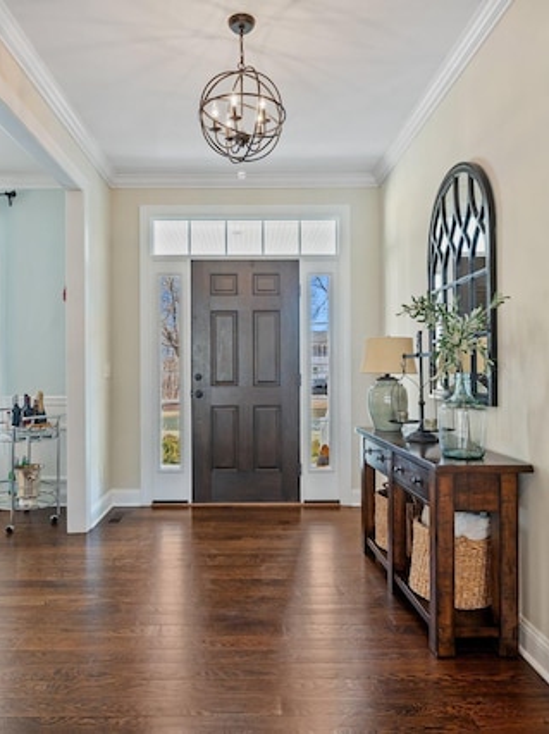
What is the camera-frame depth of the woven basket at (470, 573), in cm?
241.8
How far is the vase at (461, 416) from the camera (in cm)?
252.1
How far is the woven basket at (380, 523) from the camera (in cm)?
347.5
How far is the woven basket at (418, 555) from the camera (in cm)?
265.8
